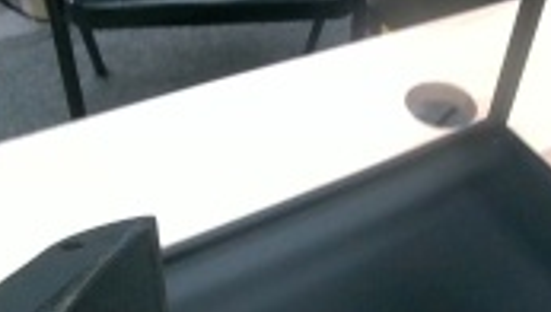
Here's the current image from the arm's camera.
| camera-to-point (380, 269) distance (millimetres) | 334 |
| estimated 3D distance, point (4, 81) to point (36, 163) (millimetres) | 1146 |
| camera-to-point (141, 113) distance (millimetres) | 430 |
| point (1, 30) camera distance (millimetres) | 1582 |
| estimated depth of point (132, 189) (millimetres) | 386 |
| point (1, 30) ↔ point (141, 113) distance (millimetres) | 1264 |
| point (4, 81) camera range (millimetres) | 1472 |
